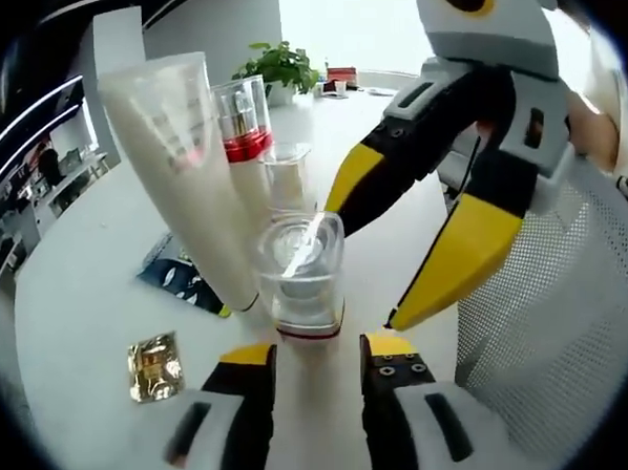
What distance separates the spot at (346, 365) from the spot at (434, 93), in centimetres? 17.6 centimetres
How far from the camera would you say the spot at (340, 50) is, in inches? 65.5 inches
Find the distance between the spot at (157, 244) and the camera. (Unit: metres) 0.245 metres
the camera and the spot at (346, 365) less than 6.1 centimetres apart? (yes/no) no
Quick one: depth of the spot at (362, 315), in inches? 6.7 inches
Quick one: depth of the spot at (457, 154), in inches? 49.5 inches
